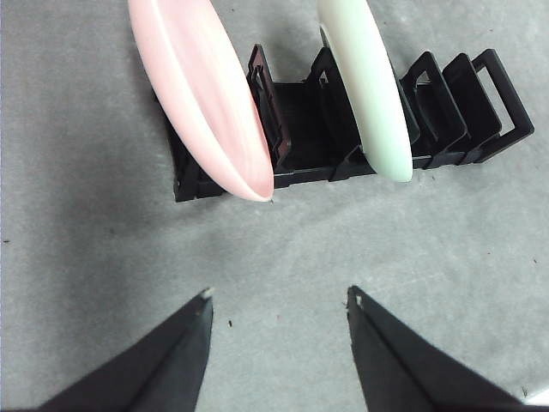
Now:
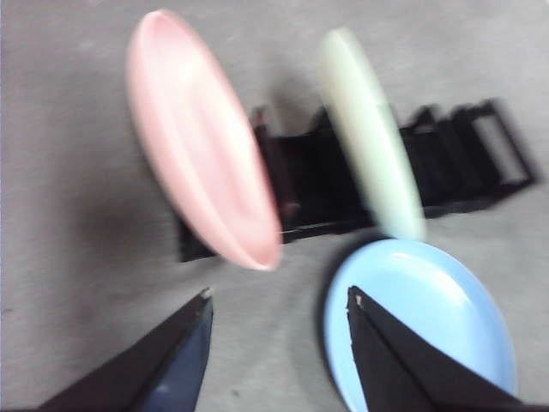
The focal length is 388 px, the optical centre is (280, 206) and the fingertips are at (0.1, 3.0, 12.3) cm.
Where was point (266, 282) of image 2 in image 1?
[260, 223]
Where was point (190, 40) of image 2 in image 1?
out of view
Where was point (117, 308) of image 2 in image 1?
[114, 242]
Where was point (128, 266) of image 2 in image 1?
[124, 203]
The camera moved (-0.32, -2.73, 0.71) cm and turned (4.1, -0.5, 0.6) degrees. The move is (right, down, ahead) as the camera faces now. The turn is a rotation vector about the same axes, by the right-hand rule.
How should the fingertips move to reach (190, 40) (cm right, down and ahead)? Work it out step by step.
In image 1: out of view, so can't triangulate
Depth ≈ 29.9 cm
Right of the camera = (x − centre x) × depth ÷ focal length = (190 − 280) × 29.9 ÷ 388 = -6.9 cm
Down from the camera = (y − centre y) × depth ÷ focal length = (40 − 206) × 29.9 ÷ 388 = -12.8 cm
Offset = (right, down, depth) − fingertips = (-6.9, -12.8, 29.9) − (0.1, 3.0, 12.3) = (-7.0, -15.8, 17.6) cm
Would closing now pinch that exact spot? no
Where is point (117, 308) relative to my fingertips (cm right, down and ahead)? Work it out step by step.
In image 1: (114, 242)
Lens distortion: small
Corrected for the turn = (114, 242) rotated by (-4.1, 0.5, -0.6) degrees = (117, 272)
Parallax in y = 272 − 308 = -36 px
Pixels from centre = 272 − 206 = 66 px
Depth = (focal length × move down − pixels from centre × move ahead) ÷ parallax = (388 × (-2.73) − 66 × 0.71) ÷ (-36) = (-1059.24 − 46.86) ÷ (-36) = -1106.1 ÷ (-36) = 30.7 cm
Right of the camera ≈ -12.8 cm
Down from the camera ≈ 8.0 cm
Offset = (right, down, depth) − fingertips = (-12.8, 8.0, 30.7) − (0.1, 3.0, 12.3) = (-12.9, 5.0, 18.4) cm
Would closing now pinch that exact spot? no
